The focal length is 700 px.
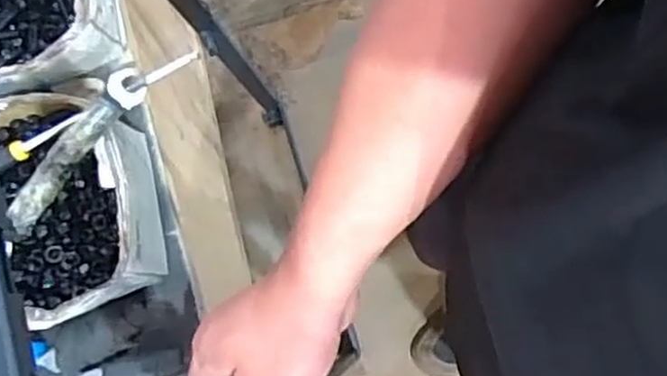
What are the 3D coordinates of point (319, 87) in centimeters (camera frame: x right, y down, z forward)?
(-2.4, -19.5, 134.9)

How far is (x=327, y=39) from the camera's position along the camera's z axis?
140.2 cm

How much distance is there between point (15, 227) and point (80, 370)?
12.1 cm

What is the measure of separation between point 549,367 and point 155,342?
35.0 cm

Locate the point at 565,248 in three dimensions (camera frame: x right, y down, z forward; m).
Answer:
(0.093, 0.023, 0.277)

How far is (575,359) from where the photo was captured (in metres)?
0.283

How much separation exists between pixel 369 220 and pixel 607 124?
15.4cm

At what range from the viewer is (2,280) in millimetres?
277

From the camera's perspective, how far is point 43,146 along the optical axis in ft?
1.781

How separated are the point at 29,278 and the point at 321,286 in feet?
0.874

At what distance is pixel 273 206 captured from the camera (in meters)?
1.373

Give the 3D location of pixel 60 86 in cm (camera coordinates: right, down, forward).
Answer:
(-23.2, -8.9, 61.3)

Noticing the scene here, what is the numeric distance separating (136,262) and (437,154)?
10.26 inches

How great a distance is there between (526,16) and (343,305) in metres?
0.192

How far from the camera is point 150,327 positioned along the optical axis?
0.569m

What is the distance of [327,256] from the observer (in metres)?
0.394

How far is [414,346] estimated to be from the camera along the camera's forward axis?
50.57 inches

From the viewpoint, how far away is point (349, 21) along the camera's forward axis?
140.7 centimetres
